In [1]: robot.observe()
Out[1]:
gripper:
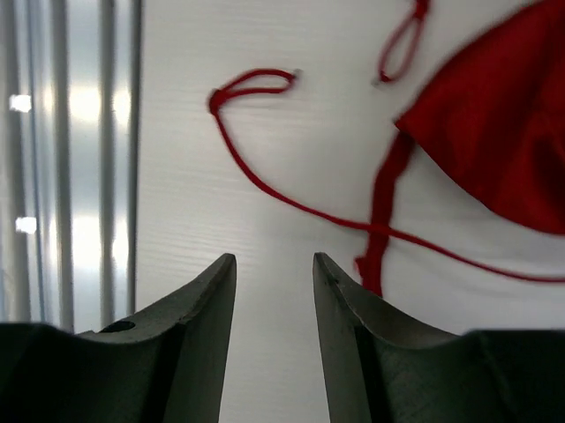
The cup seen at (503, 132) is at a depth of 0.171 m.
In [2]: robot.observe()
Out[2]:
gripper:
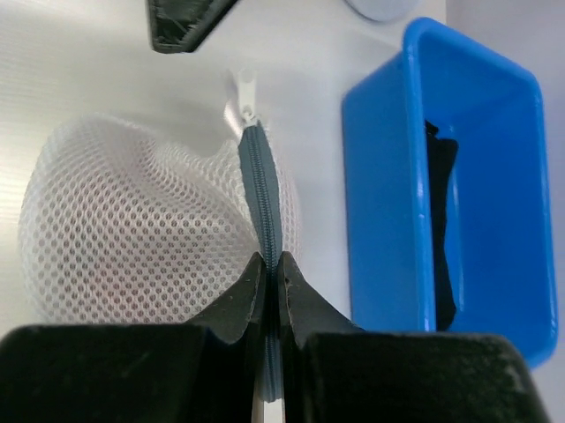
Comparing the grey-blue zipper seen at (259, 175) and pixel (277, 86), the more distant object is pixel (277, 86).
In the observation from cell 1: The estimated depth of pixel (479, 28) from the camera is 0.188 m.
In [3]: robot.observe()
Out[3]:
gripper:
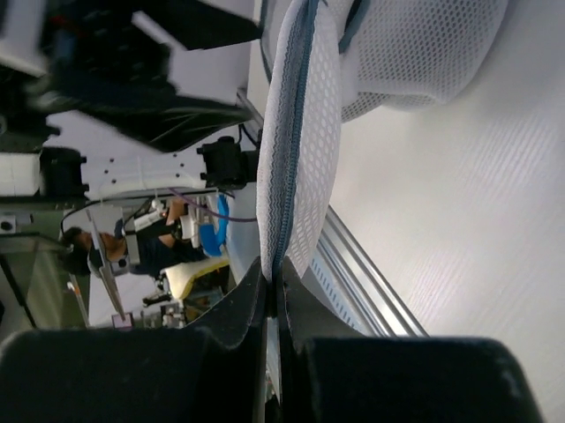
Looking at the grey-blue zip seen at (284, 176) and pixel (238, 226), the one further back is pixel (238, 226).
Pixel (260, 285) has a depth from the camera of 0.105 m.
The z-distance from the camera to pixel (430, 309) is 0.352 m.
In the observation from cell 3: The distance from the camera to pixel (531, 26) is 0.230 m.
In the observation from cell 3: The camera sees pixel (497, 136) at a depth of 0.261 m.
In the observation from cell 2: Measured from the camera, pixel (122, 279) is 0.210 m away.
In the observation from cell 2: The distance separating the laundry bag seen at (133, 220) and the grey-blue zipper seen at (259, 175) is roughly 0.116 m.
